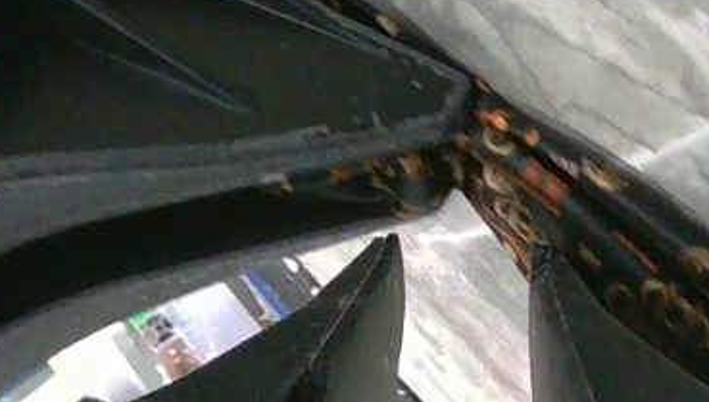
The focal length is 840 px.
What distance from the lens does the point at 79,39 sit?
0.503 feet

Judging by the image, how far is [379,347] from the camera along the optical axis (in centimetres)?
11.9

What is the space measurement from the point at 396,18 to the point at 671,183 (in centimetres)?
6.5

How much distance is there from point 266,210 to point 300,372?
0.080 metres

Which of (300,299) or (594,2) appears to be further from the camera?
(300,299)

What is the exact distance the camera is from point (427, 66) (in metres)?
0.149

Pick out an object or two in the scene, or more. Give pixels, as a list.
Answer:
- tie [667, 274]

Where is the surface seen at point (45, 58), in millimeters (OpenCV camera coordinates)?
(-52, -25, 152)

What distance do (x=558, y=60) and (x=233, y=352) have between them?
66 millimetres

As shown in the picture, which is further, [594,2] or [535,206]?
[535,206]

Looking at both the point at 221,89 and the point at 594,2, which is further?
the point at 221,89

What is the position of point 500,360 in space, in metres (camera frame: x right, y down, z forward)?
(0.039, 0.042, 0.220)

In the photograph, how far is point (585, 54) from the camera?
0.398 ft

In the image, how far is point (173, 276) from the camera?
0.163 m

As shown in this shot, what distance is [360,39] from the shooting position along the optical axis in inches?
5.96

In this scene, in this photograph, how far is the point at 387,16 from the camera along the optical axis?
0.163 m

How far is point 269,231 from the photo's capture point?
164 mm

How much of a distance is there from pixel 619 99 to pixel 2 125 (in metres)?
0.099
